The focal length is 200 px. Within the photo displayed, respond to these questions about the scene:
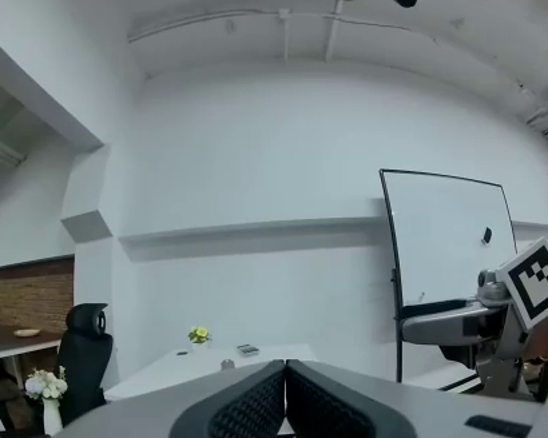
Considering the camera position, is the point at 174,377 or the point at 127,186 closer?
the point at 174,377

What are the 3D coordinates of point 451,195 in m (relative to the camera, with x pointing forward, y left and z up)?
(1.038, -1.108, 0.195)

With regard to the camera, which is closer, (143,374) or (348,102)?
(143,374)

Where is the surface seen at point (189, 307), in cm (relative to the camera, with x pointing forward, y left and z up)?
(116.6, 55.9, -55.9)

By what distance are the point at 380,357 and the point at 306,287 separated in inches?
27.11

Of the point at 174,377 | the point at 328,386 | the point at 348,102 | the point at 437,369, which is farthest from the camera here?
the point at 348,102

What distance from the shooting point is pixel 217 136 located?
138.3 cm

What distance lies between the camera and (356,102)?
4.854 ft

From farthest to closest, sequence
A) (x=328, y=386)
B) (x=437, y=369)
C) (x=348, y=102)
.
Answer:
(x=348, y=102)
(x=437, y=369)
(x=328, y=386)

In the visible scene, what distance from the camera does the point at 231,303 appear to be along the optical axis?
3.827ft

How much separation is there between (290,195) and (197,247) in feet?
2.293

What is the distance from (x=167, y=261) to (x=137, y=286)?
12.15 inches

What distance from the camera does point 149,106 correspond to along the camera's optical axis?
156.5 cm

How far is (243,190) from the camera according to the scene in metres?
1.233

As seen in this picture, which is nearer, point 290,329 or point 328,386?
point 328,386

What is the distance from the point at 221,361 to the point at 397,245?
1.076 meters

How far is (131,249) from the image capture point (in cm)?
129.8

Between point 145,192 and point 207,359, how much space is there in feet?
3.699

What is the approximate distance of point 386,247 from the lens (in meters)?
1.243

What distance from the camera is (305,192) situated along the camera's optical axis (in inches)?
47.78

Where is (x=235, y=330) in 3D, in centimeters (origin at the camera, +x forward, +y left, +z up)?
(110.9, 24.3, -68.2)

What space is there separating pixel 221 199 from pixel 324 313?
0.943m

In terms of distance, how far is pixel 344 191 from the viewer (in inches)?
47.70
